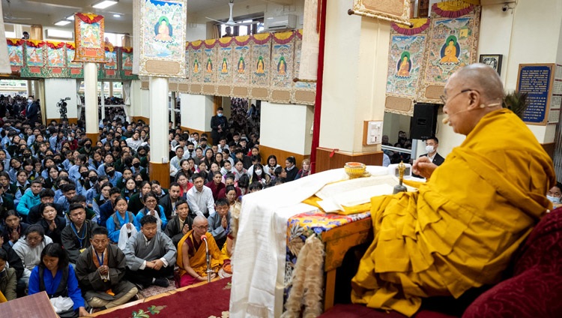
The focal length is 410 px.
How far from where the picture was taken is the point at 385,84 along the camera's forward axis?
3.74 metres

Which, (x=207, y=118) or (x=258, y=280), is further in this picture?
(x=207, y=118)

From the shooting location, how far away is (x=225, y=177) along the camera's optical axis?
7629 millimetres

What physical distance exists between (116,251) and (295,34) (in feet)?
22.6

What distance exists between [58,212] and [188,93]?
350 inches

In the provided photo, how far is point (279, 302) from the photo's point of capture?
6.51 ft

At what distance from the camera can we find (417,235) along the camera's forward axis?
1.76m

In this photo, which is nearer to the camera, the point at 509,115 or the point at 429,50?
the point at 509,115

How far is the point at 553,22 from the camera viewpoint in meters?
5.48

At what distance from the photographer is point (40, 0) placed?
1166 cm

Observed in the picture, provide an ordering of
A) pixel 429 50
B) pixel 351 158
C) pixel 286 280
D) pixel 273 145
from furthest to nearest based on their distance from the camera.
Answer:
pixel 273 145 > pixel 429 50 > pixel 351 158 > pixel 286 280

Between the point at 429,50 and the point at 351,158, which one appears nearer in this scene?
the point at 351,158

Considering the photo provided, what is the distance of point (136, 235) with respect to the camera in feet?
16.2

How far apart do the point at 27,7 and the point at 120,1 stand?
14.7 ft

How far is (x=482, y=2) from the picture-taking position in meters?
6.25

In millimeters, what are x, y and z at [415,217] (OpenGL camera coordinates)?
(600, -262, -1811)

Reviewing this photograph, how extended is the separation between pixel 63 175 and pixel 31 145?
15.7ft

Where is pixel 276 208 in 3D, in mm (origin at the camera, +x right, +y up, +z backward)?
(-24, -245, -2027)

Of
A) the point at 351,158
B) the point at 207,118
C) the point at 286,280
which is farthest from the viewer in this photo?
the point at 207,118

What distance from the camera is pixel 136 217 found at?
226 inches

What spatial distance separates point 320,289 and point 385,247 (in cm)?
36

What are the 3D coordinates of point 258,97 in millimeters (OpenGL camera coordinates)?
(-619, 1653, -10992)

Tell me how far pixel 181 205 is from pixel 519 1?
219 inches
